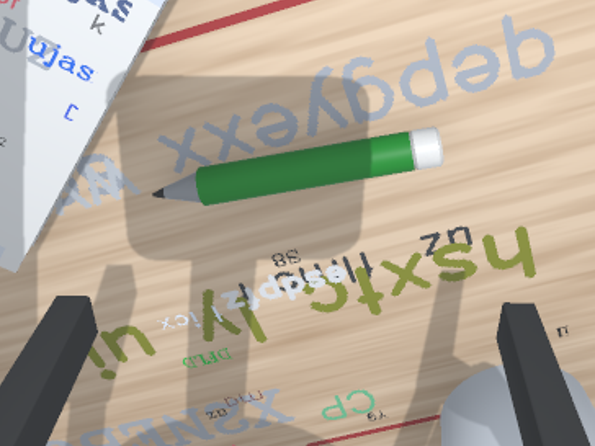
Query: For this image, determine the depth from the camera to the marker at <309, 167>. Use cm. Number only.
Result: 18.9
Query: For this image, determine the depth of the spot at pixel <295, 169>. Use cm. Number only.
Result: 19.0
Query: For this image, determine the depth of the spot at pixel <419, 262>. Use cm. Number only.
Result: 22.2
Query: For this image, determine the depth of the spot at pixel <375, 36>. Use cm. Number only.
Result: 17.5
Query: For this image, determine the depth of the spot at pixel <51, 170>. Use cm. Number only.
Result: 19.1
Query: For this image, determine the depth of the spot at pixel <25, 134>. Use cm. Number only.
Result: 18.4
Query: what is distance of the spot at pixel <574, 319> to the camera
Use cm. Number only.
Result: 23.4
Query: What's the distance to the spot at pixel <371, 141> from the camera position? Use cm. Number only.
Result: 18.7
